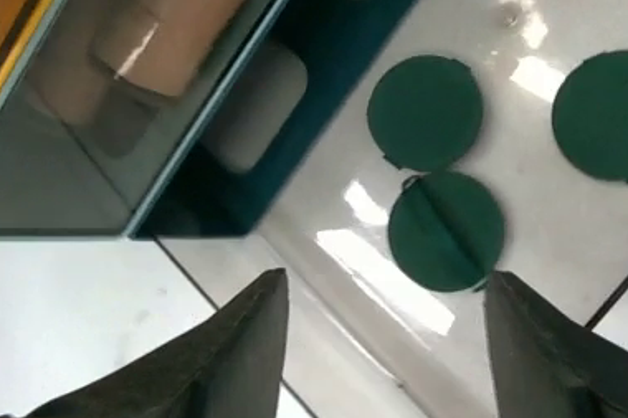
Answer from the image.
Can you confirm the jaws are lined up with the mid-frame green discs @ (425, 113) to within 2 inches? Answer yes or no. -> No
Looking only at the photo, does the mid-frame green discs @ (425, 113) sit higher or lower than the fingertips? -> Higher
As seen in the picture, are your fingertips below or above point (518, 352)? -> Above
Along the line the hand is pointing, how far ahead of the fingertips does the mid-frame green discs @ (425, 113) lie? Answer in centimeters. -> 13.7 centimeters
